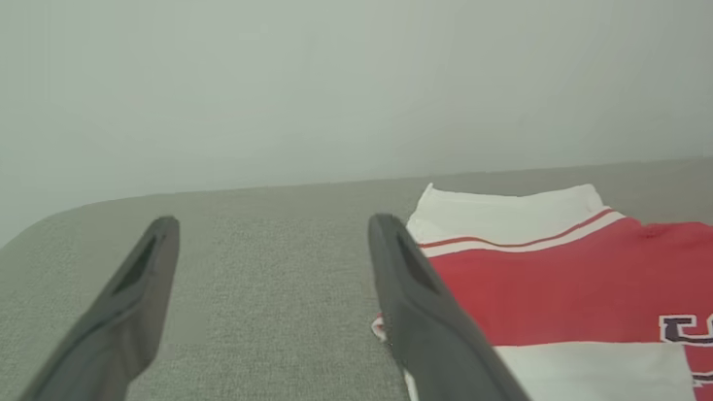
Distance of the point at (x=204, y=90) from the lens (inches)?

It's about 23.8 inches away.

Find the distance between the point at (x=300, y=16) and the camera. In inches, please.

23.0 inches or so.

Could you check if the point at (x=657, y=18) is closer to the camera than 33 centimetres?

nope

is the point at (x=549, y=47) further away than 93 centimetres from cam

nope

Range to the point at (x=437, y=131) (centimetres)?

66.9 centimetres.

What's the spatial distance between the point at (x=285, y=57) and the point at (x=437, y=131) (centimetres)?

Around 22.6 centimetres.

